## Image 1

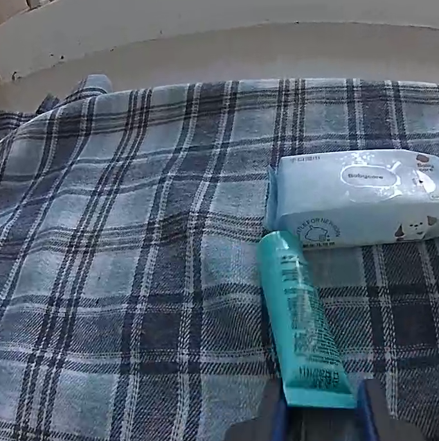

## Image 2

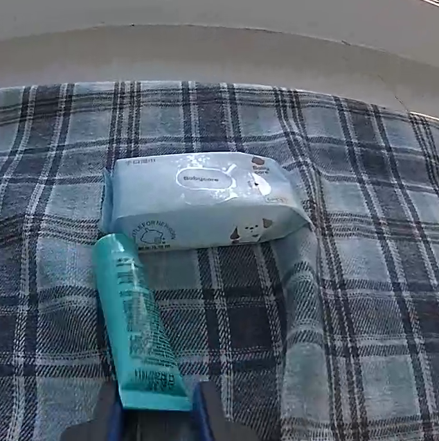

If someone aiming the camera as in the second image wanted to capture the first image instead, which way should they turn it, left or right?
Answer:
left
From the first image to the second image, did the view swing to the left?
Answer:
no
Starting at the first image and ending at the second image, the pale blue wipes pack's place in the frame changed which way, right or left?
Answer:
left
